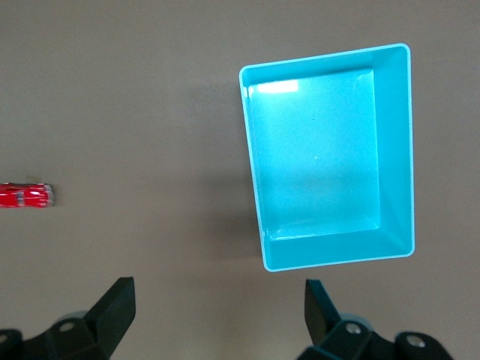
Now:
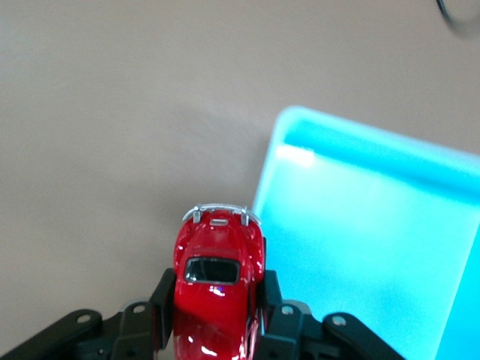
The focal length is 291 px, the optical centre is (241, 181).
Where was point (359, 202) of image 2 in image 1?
[303, 98]
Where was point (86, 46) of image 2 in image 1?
[122, 79]
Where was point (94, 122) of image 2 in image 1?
[145, 118]
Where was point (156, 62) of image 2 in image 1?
[163, 71]
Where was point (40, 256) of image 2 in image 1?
[151, 200]
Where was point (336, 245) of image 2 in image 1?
[300, 126]
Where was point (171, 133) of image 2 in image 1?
[188, 105]
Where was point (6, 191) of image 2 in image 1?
[118, 175]
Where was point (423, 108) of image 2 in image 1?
[317, 29]
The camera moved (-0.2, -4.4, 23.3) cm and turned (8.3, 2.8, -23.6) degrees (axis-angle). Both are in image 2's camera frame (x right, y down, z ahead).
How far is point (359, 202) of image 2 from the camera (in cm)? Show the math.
Match in image 1: (303, 98)
Lens distortion: small
Corrected for the turn = (303, 98) rotated by (-8.3, -2.8, 23.6) degrees = (306, 169)
Disparity in x = 306 - 359 = -53 px
Pixels from centre = 306 - 241 = 65 px
Depth = (focal length * move right - pixels from centre * move ahead) / disparity = (291 * (-0.2) - 65 * 23.3) / (-53) = (-58.2 - 1514.5) / (-53) = -1572.7 / (-53) = 29.7 cm
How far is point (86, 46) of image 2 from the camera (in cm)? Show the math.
Match in image 1: (122, 79)
Lens distortion: small
Corrected for the turn = (122, 79) rotated by (-8.3, -2.8, 23.6) degrees = (153, 82)
Disparity in x = 153 - 86 = 67 px
Pixels from centre = 153 - 241 = -88 px
Depth = (focal length * move right - pixels from centre * move ahead) / disparity = (291 * (-0.2) - (-88) * 23.3) / 67 = (-58.2 - (-2050.4)) / 67 = 1992.2 / 67 = 29.7 cm
